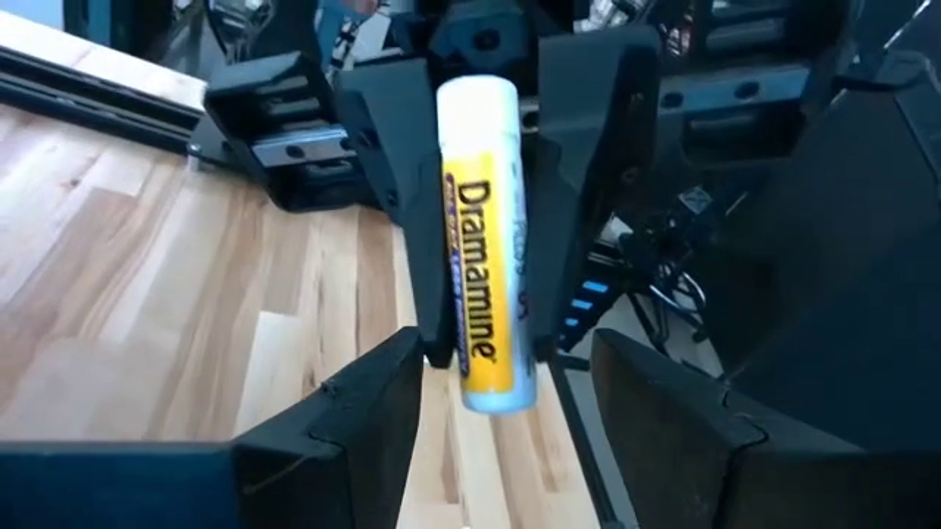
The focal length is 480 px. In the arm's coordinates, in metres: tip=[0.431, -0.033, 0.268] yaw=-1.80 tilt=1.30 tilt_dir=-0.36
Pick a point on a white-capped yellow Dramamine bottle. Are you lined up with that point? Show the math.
White-capped yellow Dramamine bottle: pixel (481, 241)
Where the gripper would land, going straight down: (517, 351)
Gap right in the image ≈ -0.017 m
Gap up in the image ≈ 0.014 m
Image right, in the arm's axes = (cos(yaw), sin(yaw)) = (cos(-1.80), sin(-1.80)) = (-0.227, -0.974)
Image up, in the arm's axes = (-sin(yaw), cos(yaw)) = (0.974, -0.227)
Move = gap right × image right + gap up × image up = -0.017 × (-0.227, -0.974) + 0.014 × (0.974, -0.227) = (0.017, 0.013) m
Target = tip + move = (0.431, -0.033) + (0.017, 0.013) = (0.448, -0.020) m
Length of the move = √(0.017² + 0.013²) = 0.021 m
Lined up (within 0.02 m)? 0.021 ≥ 0.02, so no
